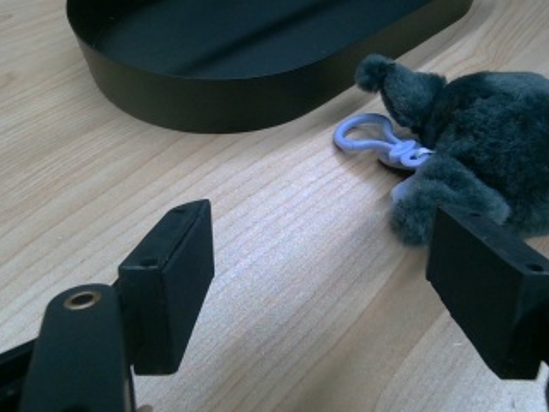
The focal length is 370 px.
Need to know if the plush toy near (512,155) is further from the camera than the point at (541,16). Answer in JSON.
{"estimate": false}

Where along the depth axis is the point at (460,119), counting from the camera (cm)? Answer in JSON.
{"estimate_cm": 13.2}

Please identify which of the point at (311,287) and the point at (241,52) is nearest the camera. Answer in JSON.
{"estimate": "point at (311,287)"}

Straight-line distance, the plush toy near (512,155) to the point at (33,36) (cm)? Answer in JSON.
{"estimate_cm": 26.3}

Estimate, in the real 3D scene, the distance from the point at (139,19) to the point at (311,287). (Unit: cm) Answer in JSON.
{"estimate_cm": 20.4}

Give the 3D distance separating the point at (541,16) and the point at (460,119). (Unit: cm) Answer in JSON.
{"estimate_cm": 20.8}

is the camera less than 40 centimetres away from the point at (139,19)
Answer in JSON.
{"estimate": true}

